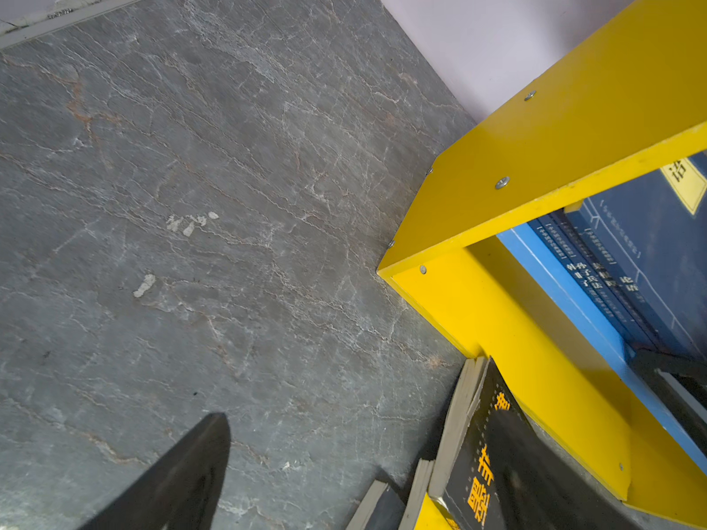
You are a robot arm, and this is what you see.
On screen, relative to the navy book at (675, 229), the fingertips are lower.
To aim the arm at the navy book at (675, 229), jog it 0.239m right and 0.009m up.
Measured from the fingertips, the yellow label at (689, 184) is 0.313m away.
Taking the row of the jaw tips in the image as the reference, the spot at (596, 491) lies below it.
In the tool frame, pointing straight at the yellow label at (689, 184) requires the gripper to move up.
